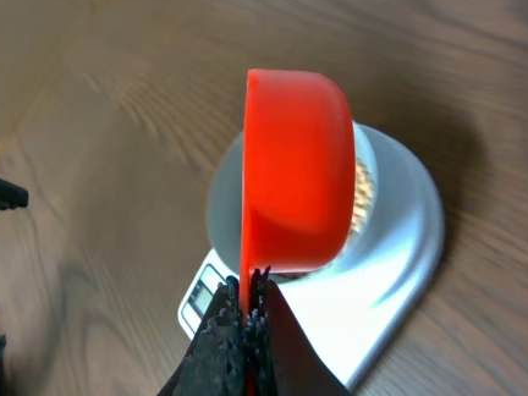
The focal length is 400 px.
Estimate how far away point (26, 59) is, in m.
0.84
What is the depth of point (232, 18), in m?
0.51
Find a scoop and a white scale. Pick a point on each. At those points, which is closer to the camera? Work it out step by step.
Scoop: at (297, 149), depth ≈ 9.8 cm
White scale: at (352, 300), depth ≈ 24.2 cm
Compare the depths: 9.8 < 24.2
Closer: scoop
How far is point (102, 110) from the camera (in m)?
0.64
